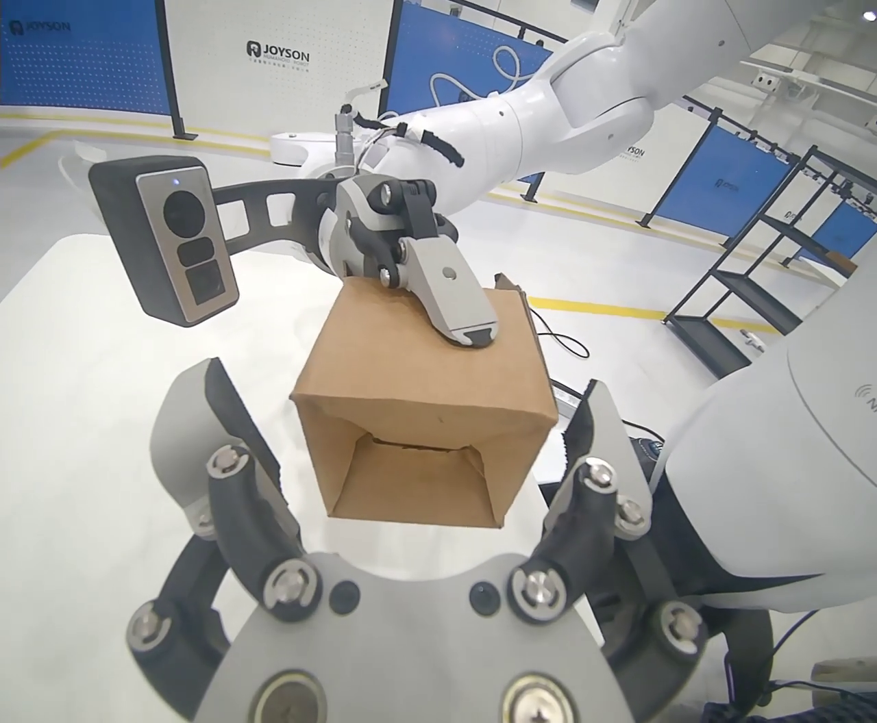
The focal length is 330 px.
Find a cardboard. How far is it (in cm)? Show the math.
Pixel: (418, 428)
Edges: (293, 393), (556, 414)
Size in pixels = sqrt((556 - 293)^2 + (414 - 393)^2) = 264 px
Actual size ≈ 8.0 cm
Depth = focal length * actual size / size in pixels = 330 * 8.0 / 264 = 10.0 cm
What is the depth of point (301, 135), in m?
0.24
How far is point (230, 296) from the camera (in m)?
0.16
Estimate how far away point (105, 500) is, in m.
0.25
